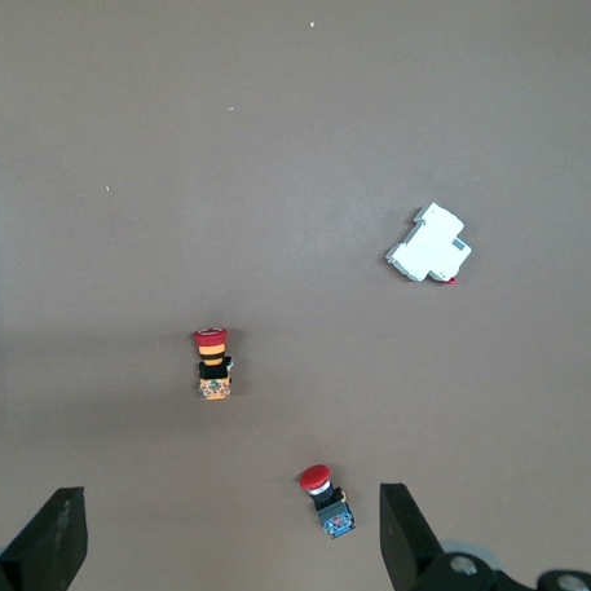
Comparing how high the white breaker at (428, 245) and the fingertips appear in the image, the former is higher.
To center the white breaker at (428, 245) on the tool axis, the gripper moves 191 millimetres right and 88 millimetres up.
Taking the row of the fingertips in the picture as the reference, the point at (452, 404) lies above it.
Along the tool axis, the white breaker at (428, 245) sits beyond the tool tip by 388 millimetres.
